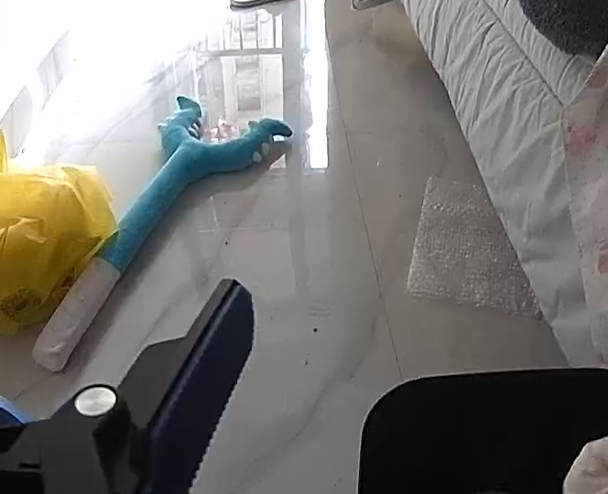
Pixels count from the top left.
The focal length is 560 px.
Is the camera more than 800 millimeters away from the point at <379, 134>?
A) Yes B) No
A
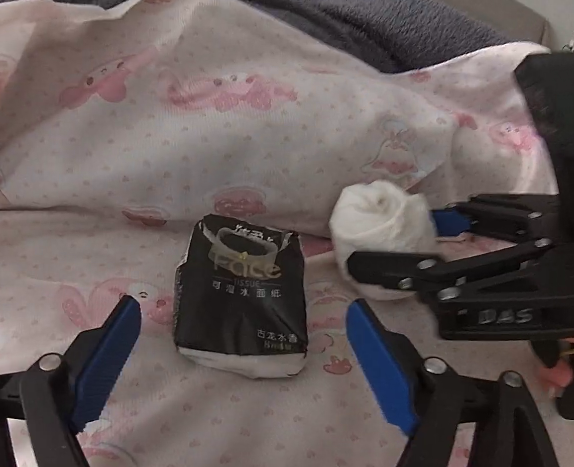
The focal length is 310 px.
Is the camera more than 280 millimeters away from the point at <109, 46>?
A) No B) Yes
A
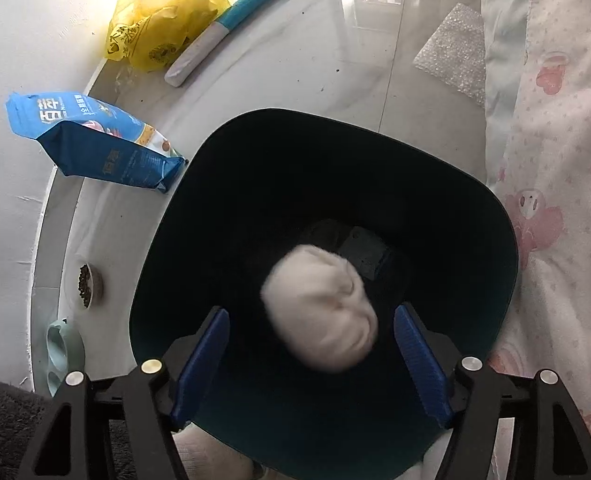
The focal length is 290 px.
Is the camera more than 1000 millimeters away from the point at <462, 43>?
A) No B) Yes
A
